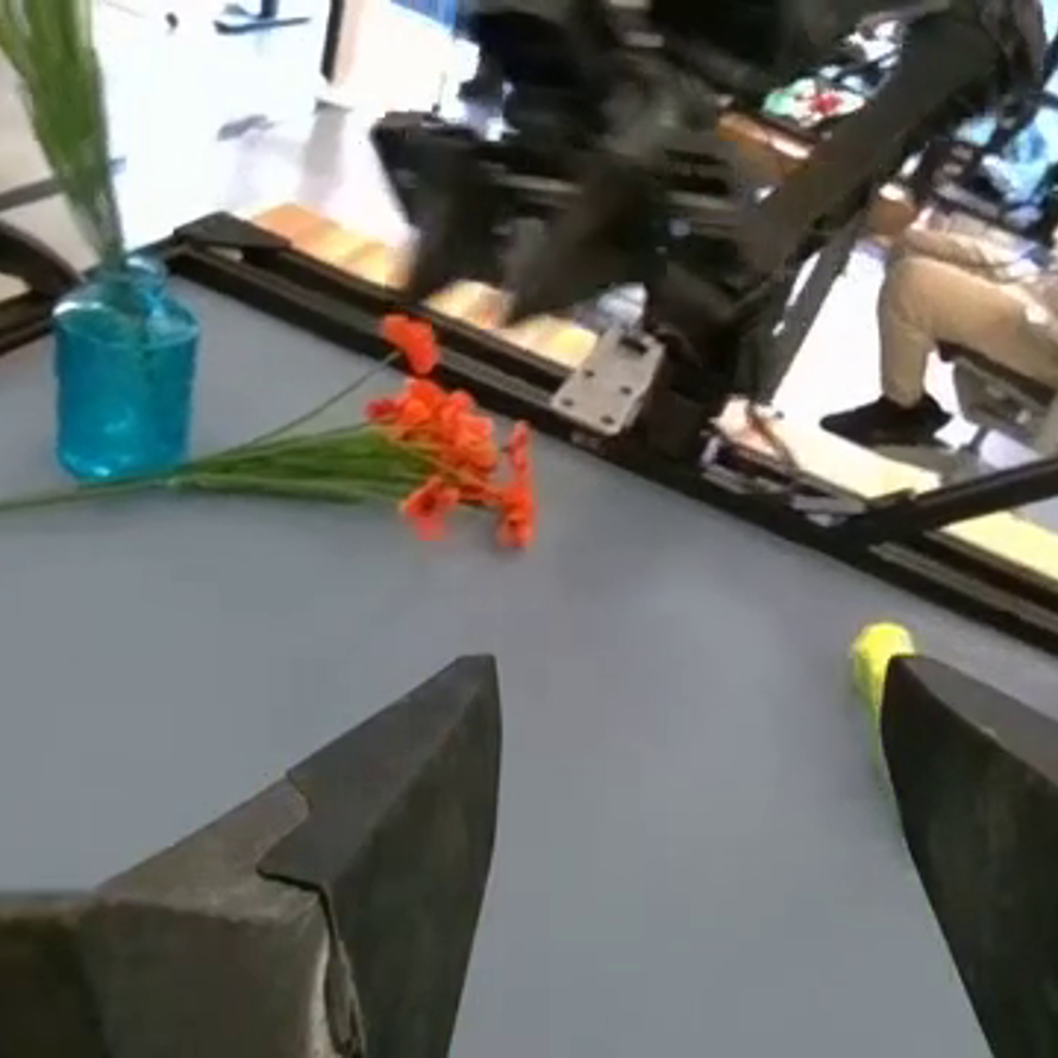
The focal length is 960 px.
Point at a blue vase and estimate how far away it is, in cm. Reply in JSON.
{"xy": [121, 321], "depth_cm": 45.2}
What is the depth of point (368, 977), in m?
0.066
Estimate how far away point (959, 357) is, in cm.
230.1
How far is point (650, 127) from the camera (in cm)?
38.6
